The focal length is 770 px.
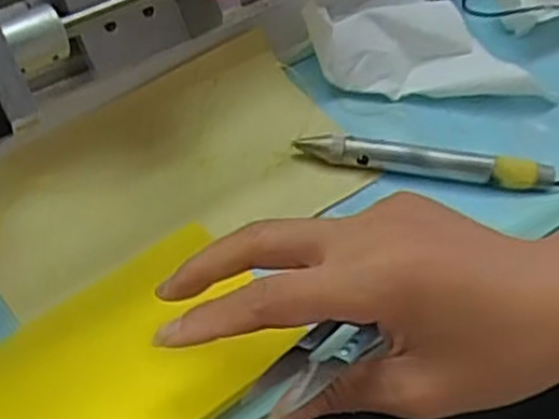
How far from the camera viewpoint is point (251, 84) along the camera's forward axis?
427mm

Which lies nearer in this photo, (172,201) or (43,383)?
(43,383)

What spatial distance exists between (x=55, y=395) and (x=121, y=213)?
0.348 feet

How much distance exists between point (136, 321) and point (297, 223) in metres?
0.08

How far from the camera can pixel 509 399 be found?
274 millimetres

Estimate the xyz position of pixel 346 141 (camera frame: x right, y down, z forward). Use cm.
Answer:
(3.3, -3.4, 39.3)

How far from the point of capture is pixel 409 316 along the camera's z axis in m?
0.26

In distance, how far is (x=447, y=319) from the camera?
257 millimetres

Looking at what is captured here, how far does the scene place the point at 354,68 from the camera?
0.43 metres

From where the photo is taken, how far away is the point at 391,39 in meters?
0.44

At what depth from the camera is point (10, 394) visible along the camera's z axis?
0.963ft

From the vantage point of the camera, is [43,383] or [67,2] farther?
[67,2]

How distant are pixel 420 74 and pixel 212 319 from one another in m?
0.22

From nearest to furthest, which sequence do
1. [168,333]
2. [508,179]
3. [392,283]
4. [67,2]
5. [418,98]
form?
[392,283], [168,333], [67,2], [508,179], [418,98]

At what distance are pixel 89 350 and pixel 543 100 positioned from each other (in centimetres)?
28.2

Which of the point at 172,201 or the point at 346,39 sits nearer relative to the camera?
the point at 172,201

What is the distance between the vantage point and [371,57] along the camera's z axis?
430mm

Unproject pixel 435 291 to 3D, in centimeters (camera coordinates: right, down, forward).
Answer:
(5.0, 2.7, 25.6)

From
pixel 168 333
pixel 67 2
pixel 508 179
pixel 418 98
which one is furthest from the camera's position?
pixel 418 98

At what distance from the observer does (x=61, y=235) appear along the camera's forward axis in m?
0.36

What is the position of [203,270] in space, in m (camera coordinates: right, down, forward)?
(-0.029, 0.023, 0.293)

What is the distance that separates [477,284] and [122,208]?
0.18 m
